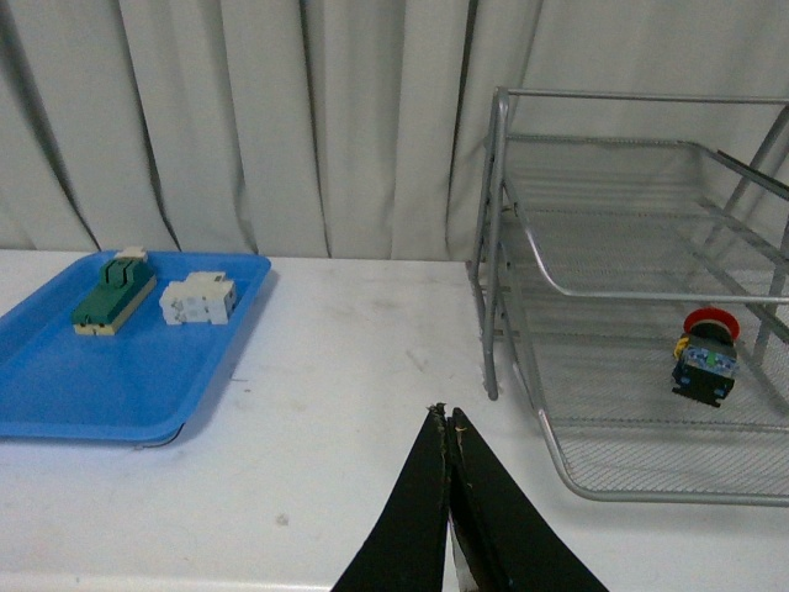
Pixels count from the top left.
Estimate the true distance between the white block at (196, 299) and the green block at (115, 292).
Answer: approx. 11.2 cm
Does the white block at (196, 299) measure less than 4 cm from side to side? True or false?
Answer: false
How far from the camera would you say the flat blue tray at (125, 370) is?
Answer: approx. 50.9 cm
